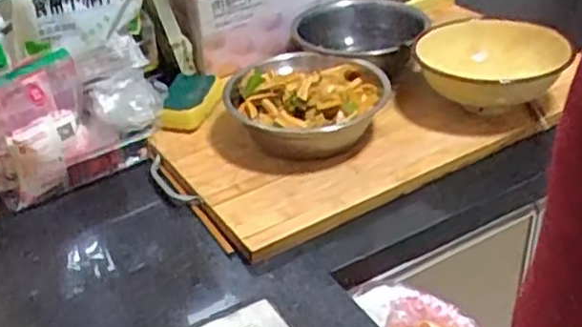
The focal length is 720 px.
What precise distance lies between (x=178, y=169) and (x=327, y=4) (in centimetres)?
35.5

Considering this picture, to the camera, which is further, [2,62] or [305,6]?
[305,6]

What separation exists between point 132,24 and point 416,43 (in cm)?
34.0

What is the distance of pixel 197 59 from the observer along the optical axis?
93.1 centimetres

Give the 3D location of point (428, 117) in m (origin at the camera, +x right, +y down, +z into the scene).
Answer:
(0.162, -0.054, 0.861)

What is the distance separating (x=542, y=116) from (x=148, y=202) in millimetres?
468

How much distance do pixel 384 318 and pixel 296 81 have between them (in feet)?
0.948

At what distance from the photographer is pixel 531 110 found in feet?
2.755

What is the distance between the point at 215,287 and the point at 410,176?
0.807 feet

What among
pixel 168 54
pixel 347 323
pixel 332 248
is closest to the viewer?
pixel 347 323

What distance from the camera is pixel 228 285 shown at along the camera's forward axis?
2.227 feet

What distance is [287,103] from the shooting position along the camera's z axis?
31.96 inches

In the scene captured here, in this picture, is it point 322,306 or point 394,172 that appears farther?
point 394,172

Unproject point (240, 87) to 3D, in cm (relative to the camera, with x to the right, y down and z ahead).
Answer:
(-5.8, -8.8, 82.4)

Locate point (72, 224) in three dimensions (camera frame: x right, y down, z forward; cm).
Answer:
(-24.8, 6.9, 80.2)

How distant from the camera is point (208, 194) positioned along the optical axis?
75.8 cm

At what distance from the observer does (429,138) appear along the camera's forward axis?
0.835 meters

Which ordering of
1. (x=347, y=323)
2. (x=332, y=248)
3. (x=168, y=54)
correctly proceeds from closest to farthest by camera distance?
(x=347, y=323) < (x=332, y=248) < (x=168, y=54)

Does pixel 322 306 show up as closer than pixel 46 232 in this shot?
Yes

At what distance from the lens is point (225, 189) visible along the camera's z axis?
762 millimetres

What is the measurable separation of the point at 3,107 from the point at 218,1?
0.306 m

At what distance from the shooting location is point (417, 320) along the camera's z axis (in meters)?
0.730

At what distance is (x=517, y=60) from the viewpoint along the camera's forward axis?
35.53 inches
